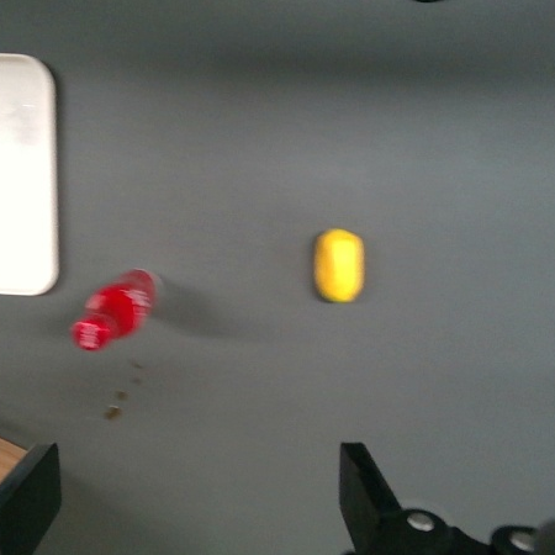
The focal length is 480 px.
the bottle at column 117, row 310 horizontal offset from tool tip: left 8.8 centimeters
the bottle at column 117, row 310 depth (from camera): 43.2 centimeters
